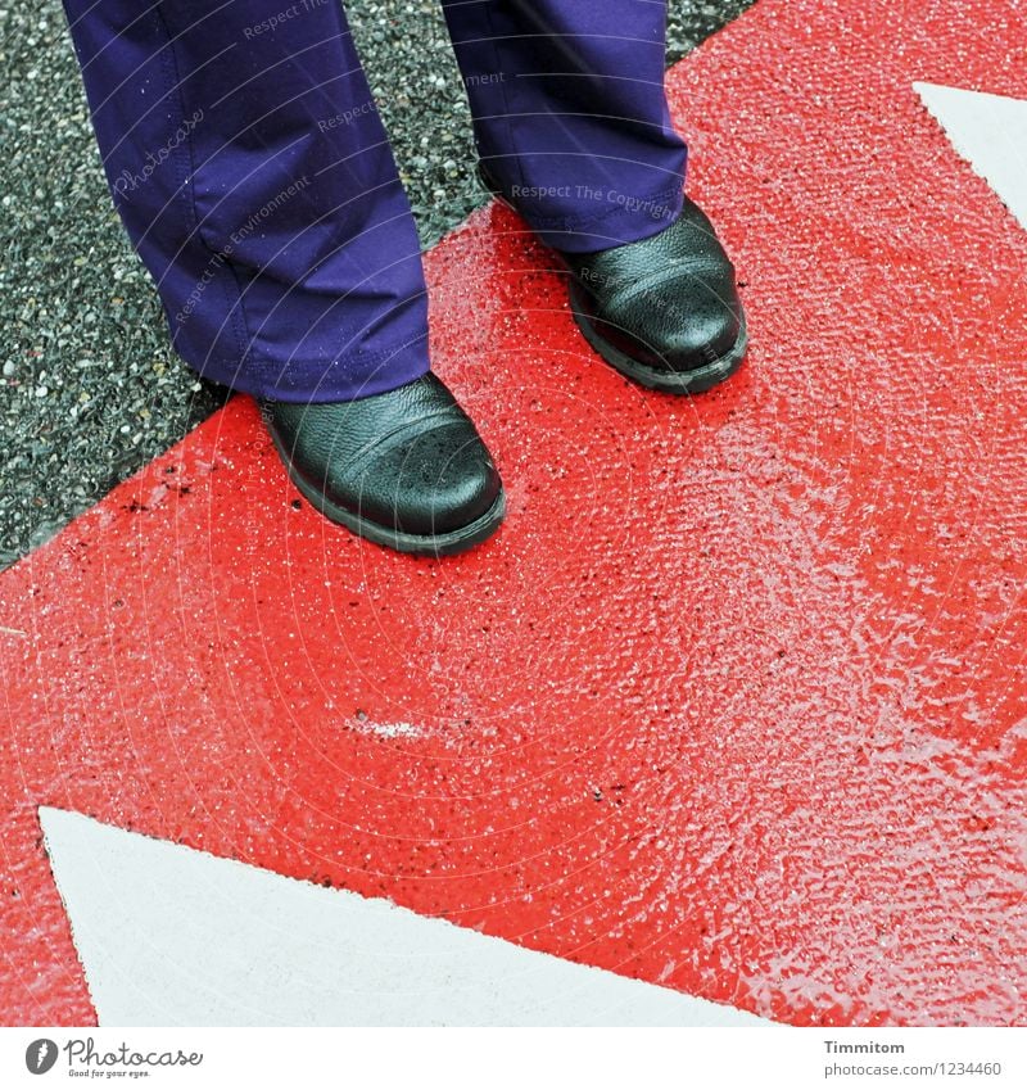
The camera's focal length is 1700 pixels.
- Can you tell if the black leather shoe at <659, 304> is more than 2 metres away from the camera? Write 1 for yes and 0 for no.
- 0
